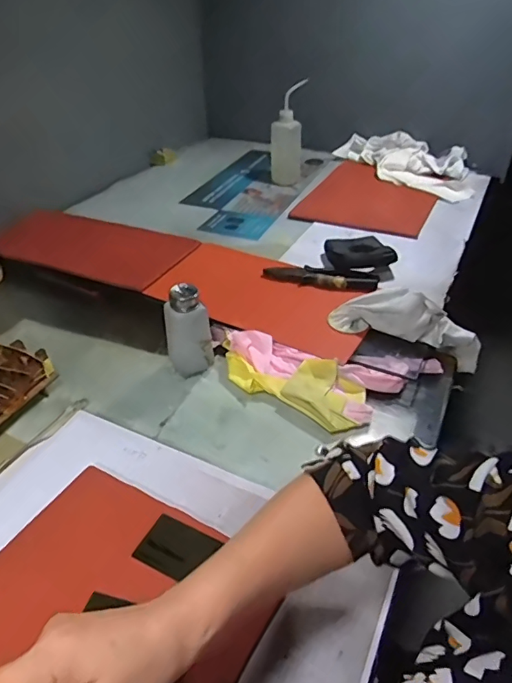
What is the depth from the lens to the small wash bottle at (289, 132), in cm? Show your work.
Edge pixels: (292, 85), (285, 186)
Real size across the view ≈ 24.8 cm
Size in pixels = √((292 - 285)² + (186 - 85)²) = 101 px
Focal length ≈ 490 px
Distance from the camera = focal length · real size / size in pixels = 490 · 24.8 / 101 = 120.3 cm
